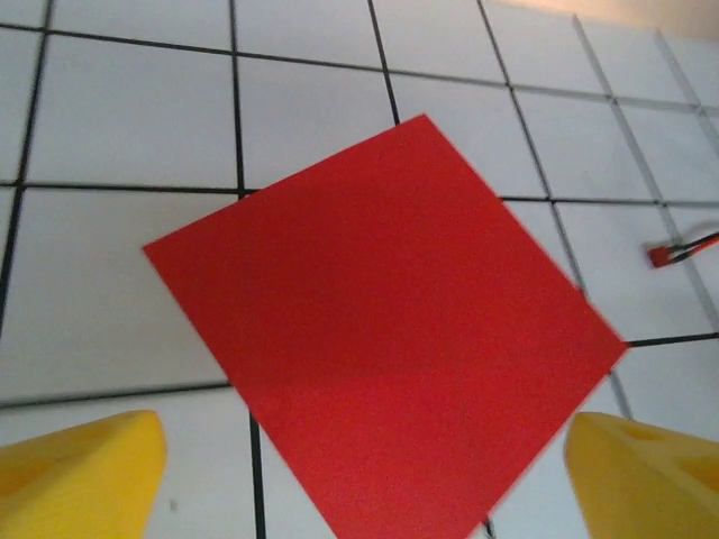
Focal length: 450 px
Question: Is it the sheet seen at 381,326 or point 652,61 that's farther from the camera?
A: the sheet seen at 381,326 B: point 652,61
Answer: B

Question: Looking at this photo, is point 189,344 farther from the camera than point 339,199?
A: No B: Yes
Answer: A

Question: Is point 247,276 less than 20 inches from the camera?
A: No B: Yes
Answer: B

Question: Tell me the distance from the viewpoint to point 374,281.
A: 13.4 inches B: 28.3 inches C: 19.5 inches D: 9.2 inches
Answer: D

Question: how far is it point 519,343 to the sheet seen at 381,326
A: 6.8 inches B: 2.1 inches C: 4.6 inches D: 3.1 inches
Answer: D

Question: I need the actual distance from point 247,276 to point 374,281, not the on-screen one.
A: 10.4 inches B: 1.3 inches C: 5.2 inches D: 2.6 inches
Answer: D

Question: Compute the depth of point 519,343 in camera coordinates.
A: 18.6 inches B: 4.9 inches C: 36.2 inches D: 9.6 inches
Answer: D

